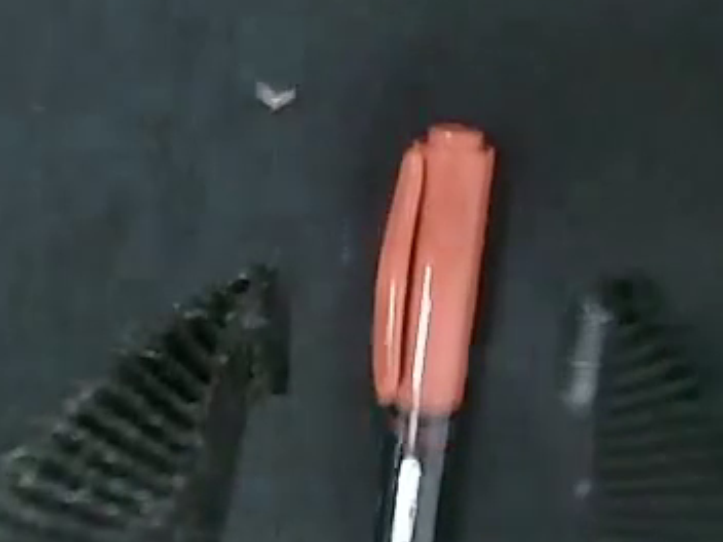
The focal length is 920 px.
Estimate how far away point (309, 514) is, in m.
0.155
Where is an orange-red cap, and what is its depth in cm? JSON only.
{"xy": [426, 292], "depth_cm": 13.8}
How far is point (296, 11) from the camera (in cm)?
13.3
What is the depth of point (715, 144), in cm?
13.6
